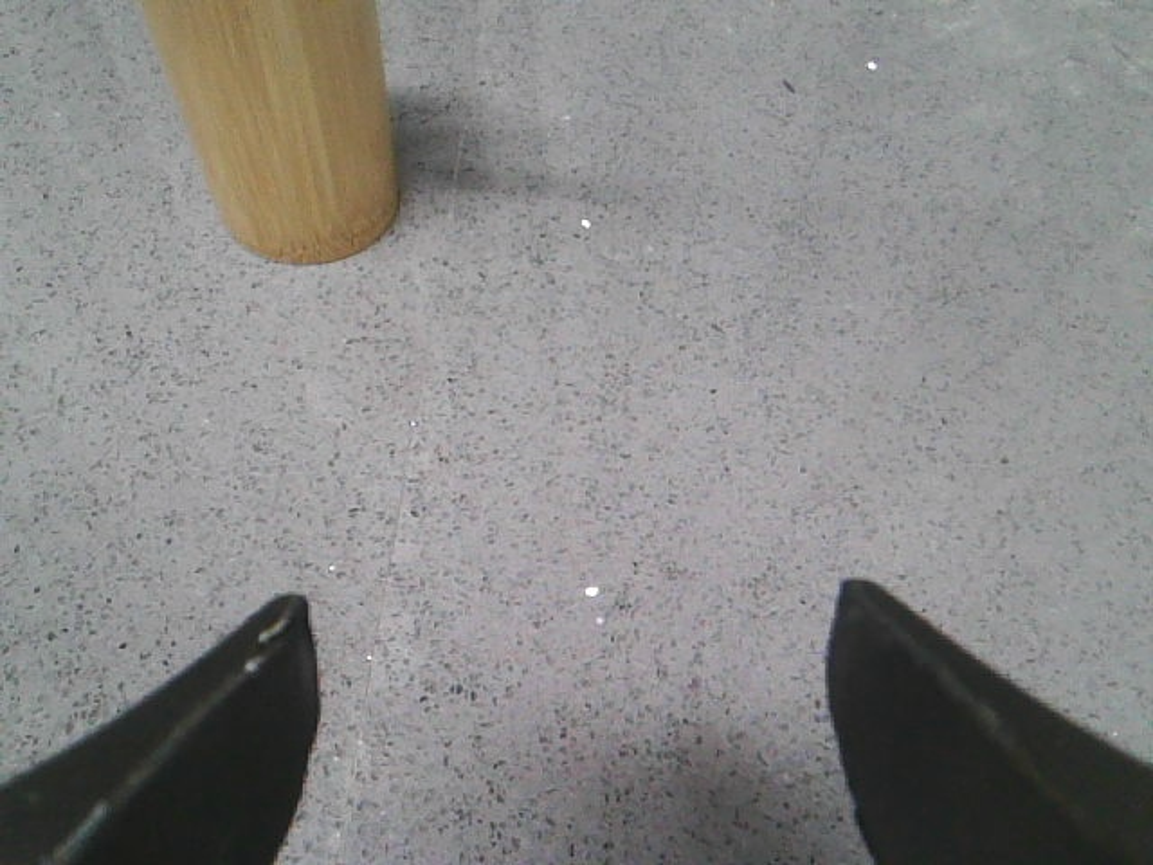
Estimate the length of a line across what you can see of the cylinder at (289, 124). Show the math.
Actual size ~ 7.2 cm
Edges: (191, 136), (388, 113)
Size in pixels = sqrt((388 - 191)**2 + (136 - 113)**2) = 198 px
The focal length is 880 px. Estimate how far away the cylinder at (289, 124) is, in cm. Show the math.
Depth = focal length * actual size / size in pixels = 880 * 7.2 / 198 = 32.0 cm
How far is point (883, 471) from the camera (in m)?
0.349
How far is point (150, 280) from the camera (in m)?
0.372
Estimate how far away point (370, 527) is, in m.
0.319
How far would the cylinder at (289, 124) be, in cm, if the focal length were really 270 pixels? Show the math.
Depth = focal length * actual size / size in pixels = 270 * 7.2 / 198 = 9.8 cm
